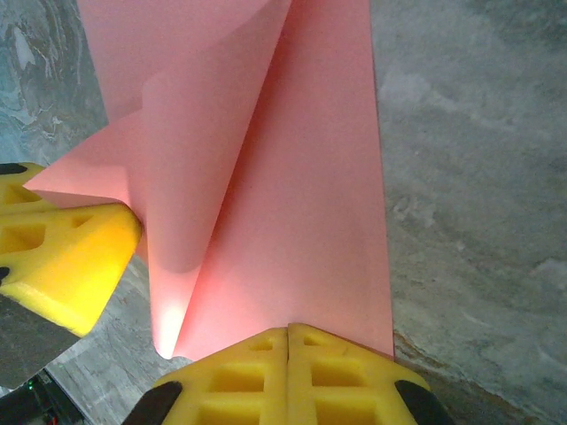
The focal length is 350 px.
estimated 3D distance, the point at x=41, y=12 to the point at x=161, y=71:
87 millimeters
the point at x=183, y=233 camera range:
96 millimeters
d_depth(the point at x=236, y=209, the point at x=505, y=373):
31 millimeters
closer: the point at x=444, y=355 or the point at x=161, y=71:
the point at x=444, y=355
Euclidean the point at x=236, y=209–the point at x=83, y=119:
93 millimeters
the point at x=505, y=373 to the point at x=444, y=355 dist:
10 millimeters
the point at x=83, y=119 distance from viewpoint:
141 millimeters
the point at x=41, y=12 depth (from camera):
137 millimeters
